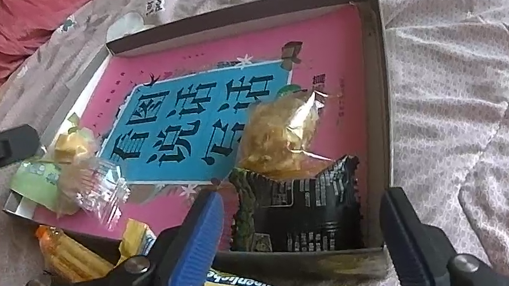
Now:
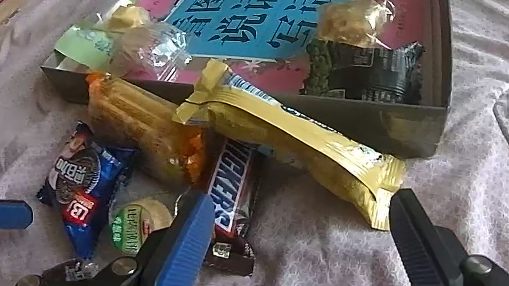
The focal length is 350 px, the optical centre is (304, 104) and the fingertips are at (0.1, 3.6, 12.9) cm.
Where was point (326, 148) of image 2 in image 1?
out of view
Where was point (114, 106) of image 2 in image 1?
[62, 265]
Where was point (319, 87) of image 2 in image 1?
[247, 225]
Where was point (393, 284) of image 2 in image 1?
out of view
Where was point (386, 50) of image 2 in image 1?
[308, 181]
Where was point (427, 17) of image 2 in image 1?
[374, 89]
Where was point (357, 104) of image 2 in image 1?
[282, 257]
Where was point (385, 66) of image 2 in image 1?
[308, 202]
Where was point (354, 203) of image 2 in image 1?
out of view
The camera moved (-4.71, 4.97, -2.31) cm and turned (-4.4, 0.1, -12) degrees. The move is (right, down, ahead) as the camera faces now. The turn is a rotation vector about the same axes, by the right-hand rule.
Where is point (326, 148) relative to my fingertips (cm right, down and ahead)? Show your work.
Same point in image 1: out of view, so can't triangulate
Estimated depth ≈ 15.1 cm
Right of the camera = (x - centre x) × depth / focal length = (326 - 304) × 15.1 / 350 = 0.9 cm
Down from the camera = (y - centre y) × depth / focal length = (148 - 104) × 15.1 / 350 = 1.9 cm
Offset = (right, down, depth) - fingertips = (0.9, 1.9, 15.1) - (0.1, 3.6, 12.9) = (0.8, -1.7, 2.2) cm
If I closed now, would that point be between the fingertips? no
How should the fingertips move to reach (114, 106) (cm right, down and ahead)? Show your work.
Same point in image 1: (62, 265)
Lens distortion: too large to triangulate
Estimated depth ≈ 18.0 cm
Right of the camera ≈ -10.9 cm
Down from the camera ≈ 0.1 cm
Offset = (right, down, depth) - fingertips = (-10.9, 0.1, 18.0) - (0.1, 3.6, 12.9) = (-11.0, -3.5, 5.1) cm
If I closed now, would that point be between the fingertips? no
